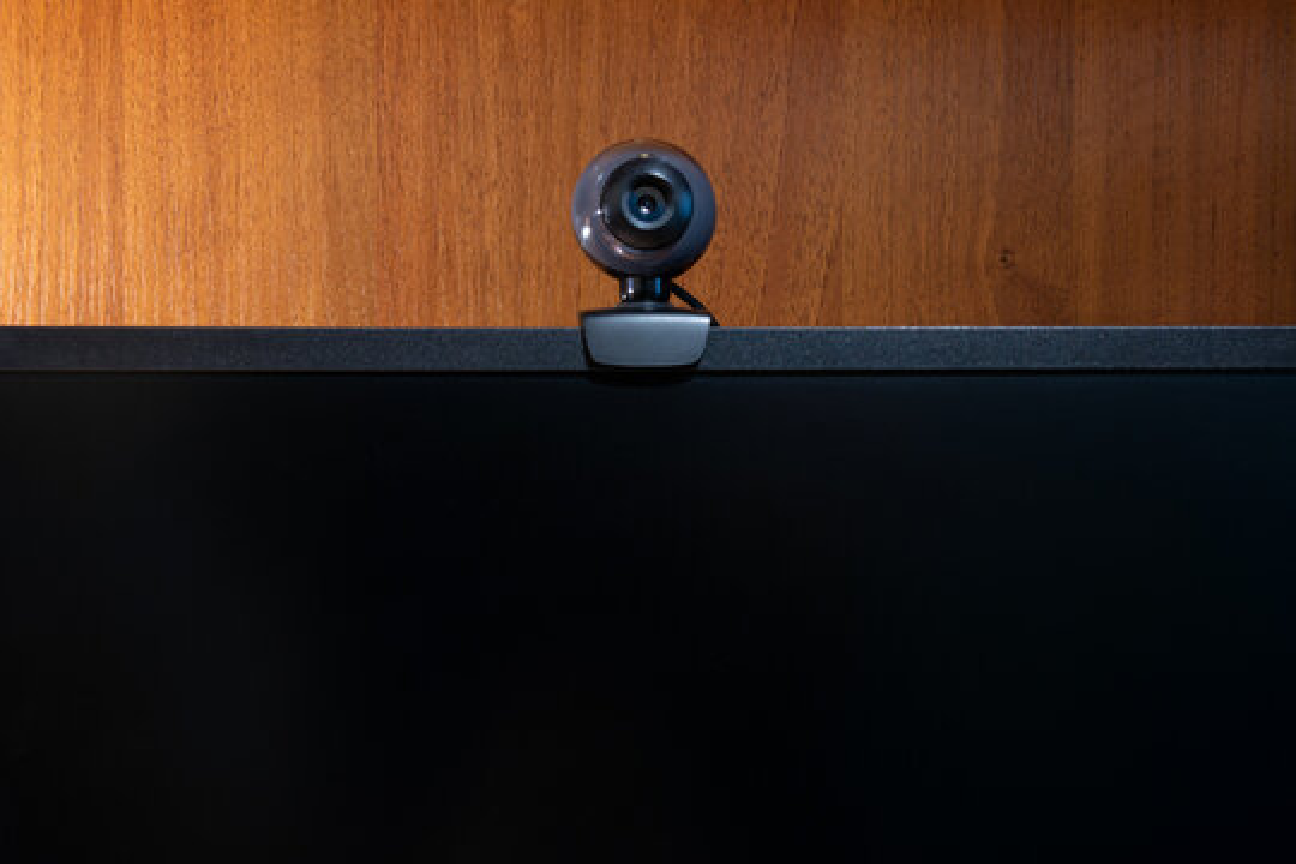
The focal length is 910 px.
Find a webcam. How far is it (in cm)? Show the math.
Pixel: (644, 253)
Endpoints: (642, 140), (649, 368)
Apparent span = √((649 − 642)² + (368 − 140)²) = 228 px
True span ≈ 7.8 cm
Distance from the camera = focal length × true span ÷ apparent span = 910 × 7.8 ÷ 228 = 31.1 cm
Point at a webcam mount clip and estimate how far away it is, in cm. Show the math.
Pixel: (646, 327)
Endpoints: (582, 334), (714, 322)
Apparent span = √((714 − 582)² + (334 − 322)²) = 133 px
True span ≈ 3.9 cm
Distance from the camera = focal length × true span ÷ apparent span = 910 × 3.9 ÷ 133 = 26.7 cm
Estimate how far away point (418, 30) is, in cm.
43.1
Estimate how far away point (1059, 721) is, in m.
0.274
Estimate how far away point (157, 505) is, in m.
0.272
